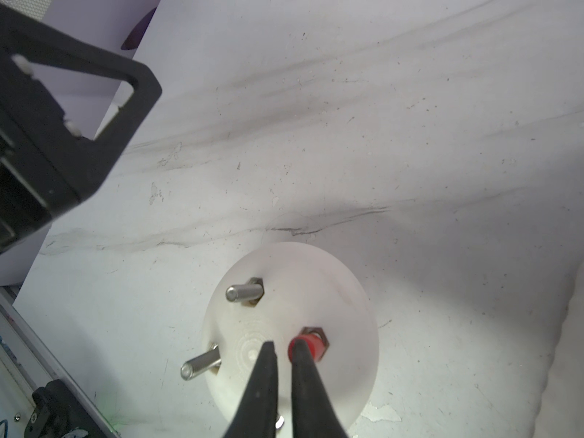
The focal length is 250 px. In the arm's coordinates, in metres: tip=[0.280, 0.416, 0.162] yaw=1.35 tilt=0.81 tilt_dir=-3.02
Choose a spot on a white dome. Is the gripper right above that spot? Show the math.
White dome: at (313, 287)
Going straight down, the gripper lands at: (334, 319)
Offset right in the picture: about 0.005 m, after correcting for the viewing angle (in raw pixels, the point is left of the landing spot)
Offset up in the picture: about 0.025 m
Picture right, in the arm's axes = (cos(yaw), sin(yaw)) = (cos(1.35), sin(1.35)) = (0.219, 0.976)
Picture up, in the arm's axes = (-sin(yaw), cos(yaw)) = (-0.976, 0.219)
Move = offset right * picture right + offset up * picture up = 0.005 * (0.219, 0.976) + 0.025 * (-0.976, 0.219) = (-0.023, 0.010) m
Target = tip + move = (0.280, 0.416) + (-0.023, 0.010) = (0.257, 0.426) m
Distance to move = sqrt((-0.023)^2 + 0.010^2) = 0.025 m
Lined up (within 0.02 m)? 0.025 >= 0.02, so no
